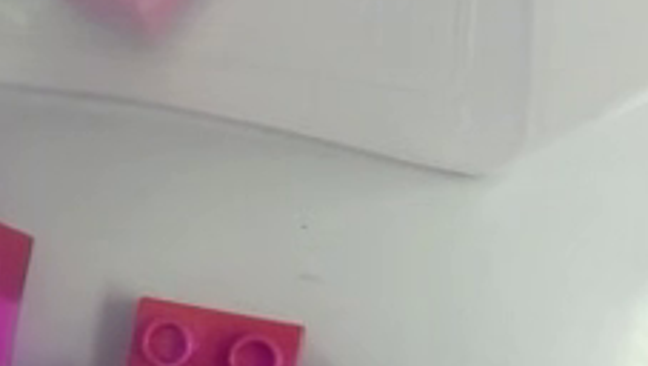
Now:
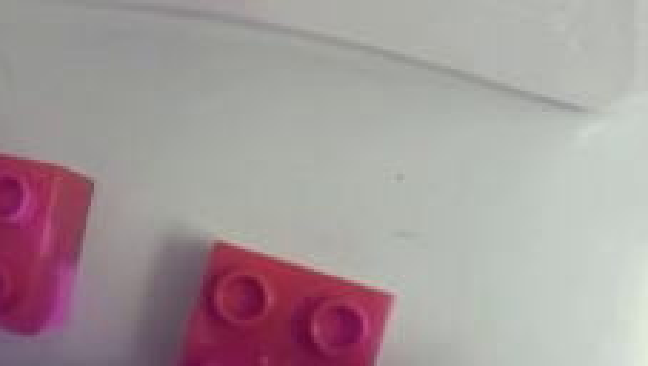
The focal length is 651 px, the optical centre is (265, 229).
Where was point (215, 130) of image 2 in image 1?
[134, 195]
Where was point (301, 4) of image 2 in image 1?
[209, 81]
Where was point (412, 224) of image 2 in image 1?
[308, 274]
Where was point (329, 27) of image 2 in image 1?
[234, 100]
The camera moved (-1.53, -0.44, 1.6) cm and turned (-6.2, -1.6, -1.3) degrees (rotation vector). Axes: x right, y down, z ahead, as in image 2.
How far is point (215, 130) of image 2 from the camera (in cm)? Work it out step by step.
Same point in image 1: (134, 195)
Lens distortion: small
Corrected for the turn = (134, 195) rotated by (6.2, 1.6, 1.3) degrees = (153, 121)
Disparity in x = 153 - 215 = -62 px
Pixels from centre = 153 - 265 = -112 px
Depth = (focal length × move right - pixels from centre × move ahead) / disparity = (651 × (-1.53) - (-112) × 1.6) / (-62) = (-996.03 - (-179.2)) / (-62) = -816.83 / (-62) = 13.2 cm
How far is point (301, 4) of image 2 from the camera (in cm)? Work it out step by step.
Same point in image 1: (209, 81)
Lens distortion: too large to triangulate
Depth by eye ≈ 13.0 cm
